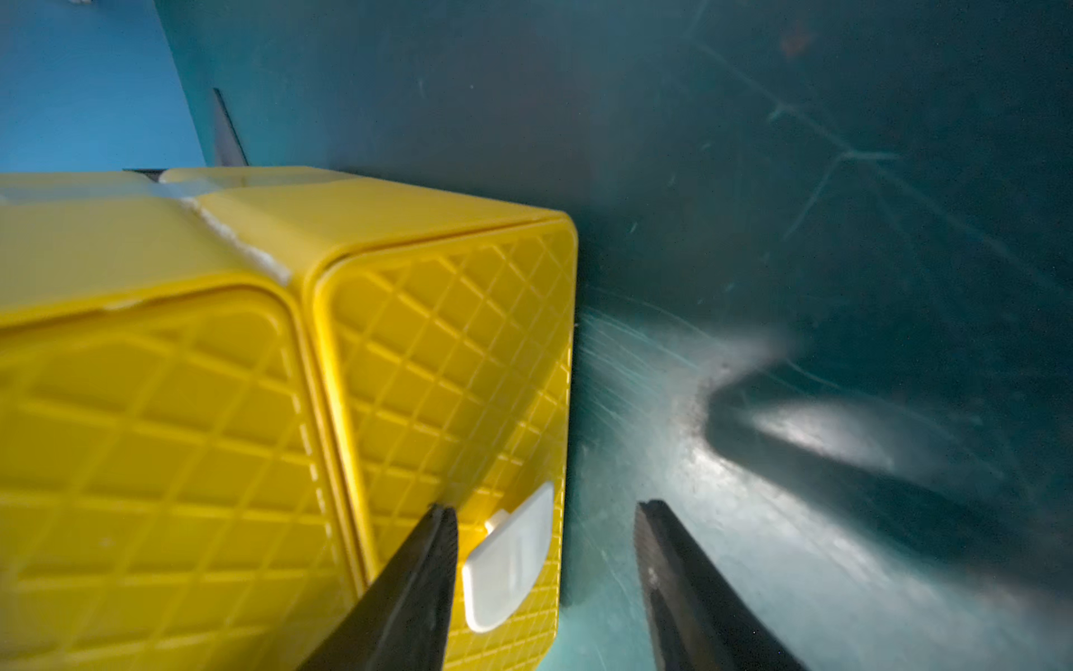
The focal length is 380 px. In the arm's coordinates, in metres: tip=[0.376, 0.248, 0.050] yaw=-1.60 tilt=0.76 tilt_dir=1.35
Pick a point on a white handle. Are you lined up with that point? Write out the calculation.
White handle: at (509, 560)
Where the gripper would land if lowered vertically: (636, 456)
Offset right in the image ≈ -0.015 m
Offset up in the image ≈ -0.016 m
Image right, in the arm's axes = (cos(yaw), sin(yaw)) = (cos(-1.60), sin(-1.60)) = (-0.029, -1.000)
Image up, in the arm's axes = (-sin(yaw), cos(yaw)) = (1.000, -0.029)
Move = offset right × image right + offset up × image up = -0.015 × (-0.029, -1.000) + (-0.016) × (1.000, -0.029) = (-0.016, 0.015) m
Goal = tip + move = (0.376, 0.248) + (-0.016, 0.015) = (0.360, 0.263) m
Length of the move = √((-0.016)² + 0.015²) = 0.022 m
Lined up (within 0.02 m)? 0.022 ≥ 0.02, so no
